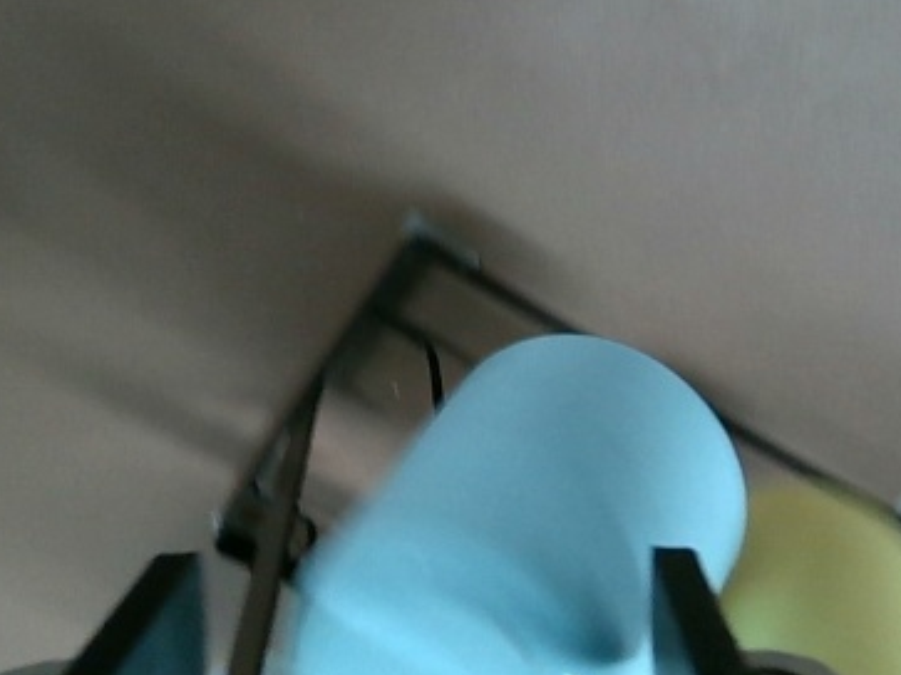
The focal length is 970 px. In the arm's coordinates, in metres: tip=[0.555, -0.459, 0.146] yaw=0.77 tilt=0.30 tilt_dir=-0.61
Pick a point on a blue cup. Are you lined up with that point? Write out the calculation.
Blue cup: at (522, 596)
Going straight down, the gripper lands at: (428, 585)
Gap right in the image ≈ 0.016 m
Gap up in the image ≈ 0.002 m
Image right, in the arm's axes = (cos(yaw), sin(yaw)) = (cos(0.77), sin(0.77)) = (0.718, 0.696)
Image up, in the arm's axes = (-sin(yaw), cos(yaw)) = (-0.696, 0.718)
Move = gap right · image right + gap up · image up = 0.016 · (0.718, 0.696) + 0.002 · (-0.696, 0.718) = (0.010, 0.013) m
Goal = tip + move = (0.555, -0.459) + (0.010, 0.013) = (0.565, -0.446) m
Distance to move = √(0.010² + 0.013²) = 0.016 m
Lined up (within 0.02 m)? 0.016 < 0.02, so yes
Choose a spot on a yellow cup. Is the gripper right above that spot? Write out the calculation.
Yellow cup: at (830, 596)
Going straight down, the gripper lands at: (428, 585)
Gap right in the image ≈ 0.114 m
Gap up in the image ≈ -0.089 m
Image right, in the arm's axes = (cos(yaw), sin(yaw)) = (cos(0.77), sin(0.77)) = (0.718, 0.696)
Image up, in the arm's axes = (-sin(yaw), cos(yaw)) = (-0.696, 0.718)
Move = gap right · image right + gap up · image up = 0.114 · (0.718, 0.696) + (-0.089) · (-0.696, 0.718) = (0.144, 0.015) m
Goal = tip + move = (0.555, -0.459) + (0.144, 0.015) = (0.699, -0.444) m
Distance to move = √(0.144² + 0.015²) = 0.145 m
Lined up (within 0.02 m)? 0.145 ≥ 0.02, so no
